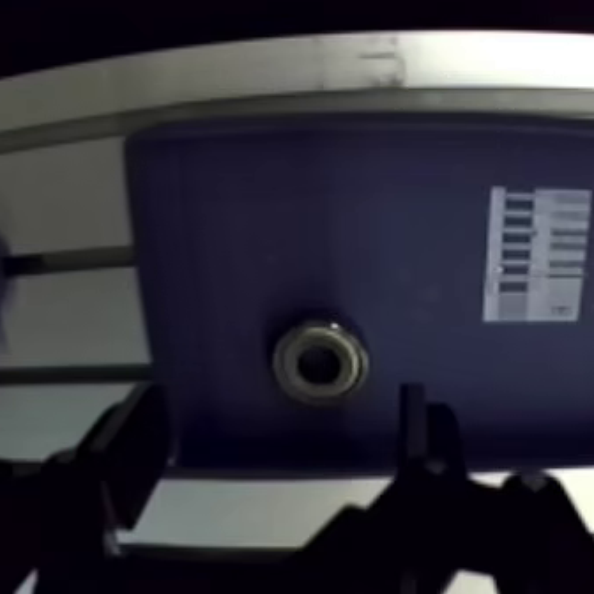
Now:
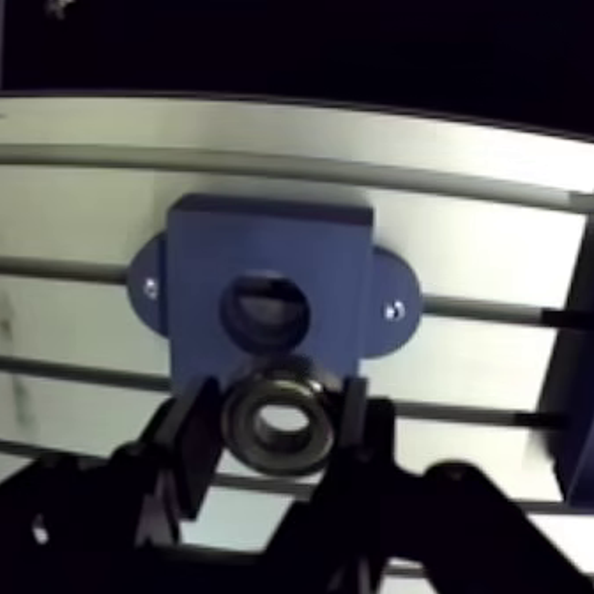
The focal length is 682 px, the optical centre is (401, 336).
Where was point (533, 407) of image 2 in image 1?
[144, 357]
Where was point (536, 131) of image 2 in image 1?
[54, 67]
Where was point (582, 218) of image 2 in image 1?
[120, 139]
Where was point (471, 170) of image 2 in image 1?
[5, 125]
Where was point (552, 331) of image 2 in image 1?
[131, 270]
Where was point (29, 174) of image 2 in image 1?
out of view
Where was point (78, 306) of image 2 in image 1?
out of view
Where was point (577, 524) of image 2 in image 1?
[264, 488]
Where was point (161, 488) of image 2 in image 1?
moved
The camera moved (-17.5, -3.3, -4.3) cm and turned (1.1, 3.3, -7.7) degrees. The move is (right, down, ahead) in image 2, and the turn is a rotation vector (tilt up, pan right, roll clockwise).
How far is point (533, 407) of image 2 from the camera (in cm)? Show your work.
Match in image 1: (144, 357)
Lens distortion: too large to triangulate
Depth by eye ≈ 29.5 cm
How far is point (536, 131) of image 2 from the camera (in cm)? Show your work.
Match in image 1: (54, 67)
Lens distortion: too large to triangulate
Depth by eye ≈ 24.6 cm
